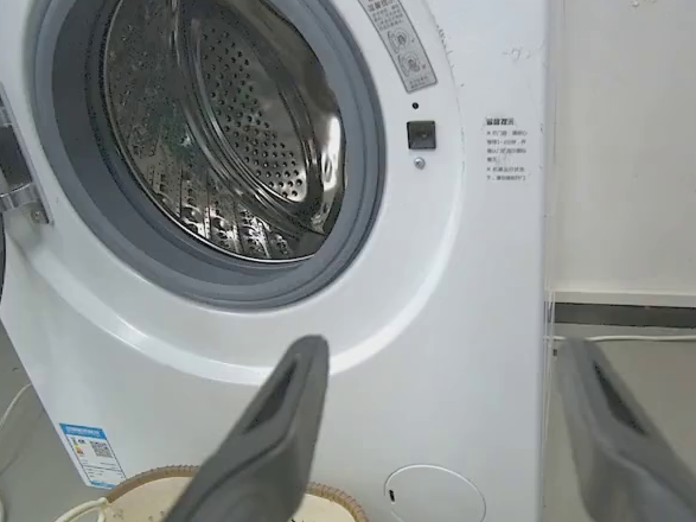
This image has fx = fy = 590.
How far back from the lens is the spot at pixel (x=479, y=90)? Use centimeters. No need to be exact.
Depth: 42 cm.
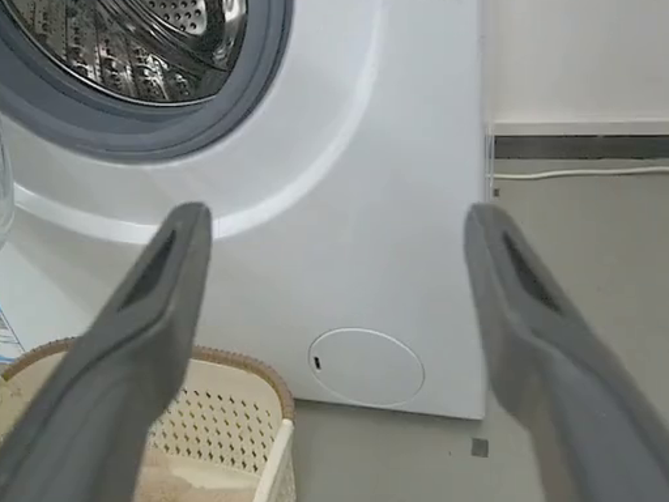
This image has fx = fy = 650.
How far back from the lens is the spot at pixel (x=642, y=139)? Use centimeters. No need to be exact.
Depth: 99 cm.
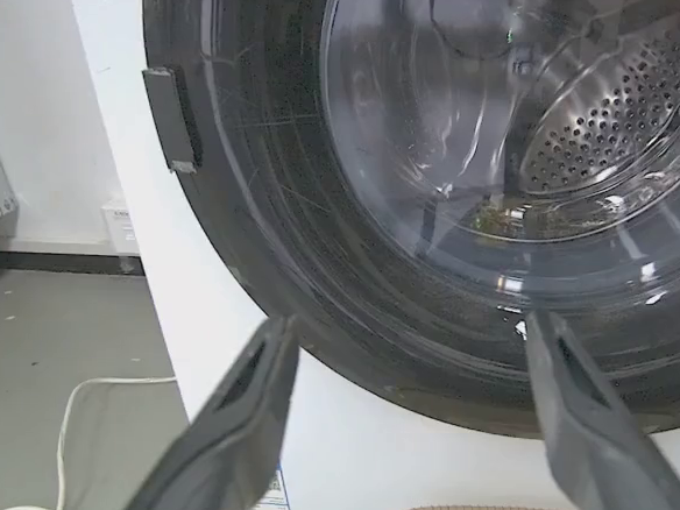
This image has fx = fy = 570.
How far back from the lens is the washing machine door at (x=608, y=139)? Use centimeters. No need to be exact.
Depth: 38 cm.
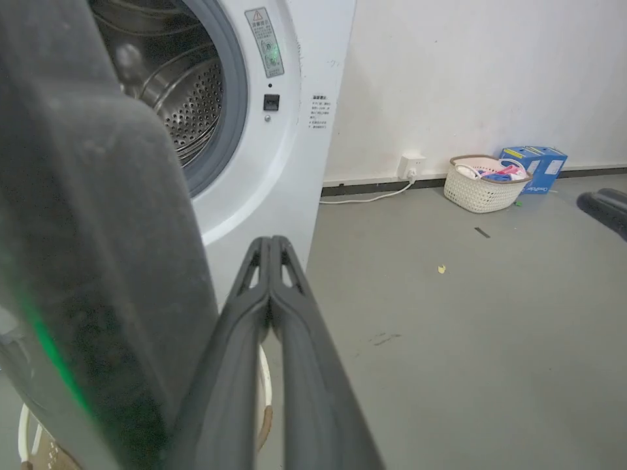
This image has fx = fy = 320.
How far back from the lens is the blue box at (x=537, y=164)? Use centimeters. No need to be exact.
Depth: 141 cm.
